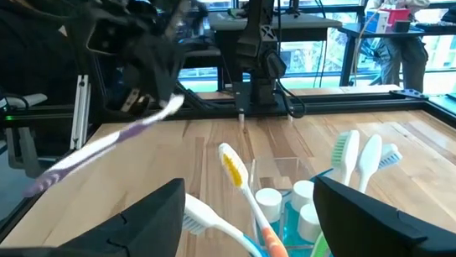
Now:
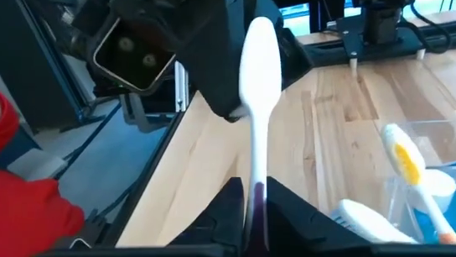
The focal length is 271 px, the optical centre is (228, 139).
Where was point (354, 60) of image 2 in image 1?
[241, 115]
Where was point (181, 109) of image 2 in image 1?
[76, 146]
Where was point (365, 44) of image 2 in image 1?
[250, 103]
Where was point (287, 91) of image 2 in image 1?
[185, 136]
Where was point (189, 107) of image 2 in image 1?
[86, 145]
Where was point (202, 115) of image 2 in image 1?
[97, 155]
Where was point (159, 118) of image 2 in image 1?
[54, 162]
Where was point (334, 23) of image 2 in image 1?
[231, 86]
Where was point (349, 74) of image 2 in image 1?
[237, 126]
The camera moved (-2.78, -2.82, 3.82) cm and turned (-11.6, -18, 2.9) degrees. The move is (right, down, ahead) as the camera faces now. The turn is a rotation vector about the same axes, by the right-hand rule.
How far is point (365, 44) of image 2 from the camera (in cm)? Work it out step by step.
Same point in image 1: (250, 103)
Lens distortion: small
With the camera's turn undone = (250, 103) rotated by (11.6, 18, -2.9) degrees = (341, 35)
Parallax in x = 341 - 365 = -24 px
Pixels from centre = 341 - 228 = 113 px
Depth = (focal length * move right - pixels from centre * move ahead) / parallax = (271 * (-2.78) - 113 * 3.82) / (-24) = (-753.38 - 431.66) / (-24) = -1185.04 / (-24) = 49.4 cm
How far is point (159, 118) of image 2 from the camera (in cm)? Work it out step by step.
Same point in image 1: (54, 162)
Lens distortion: small
With the camera's turn undone = (54, 162) rotated by (11.6, 18, -2.9) degrees = (157, 113)
Parallax in y = 113 - 118 = -5 px, too small to triangulate
Estimated depth ≈ 115.0 cm
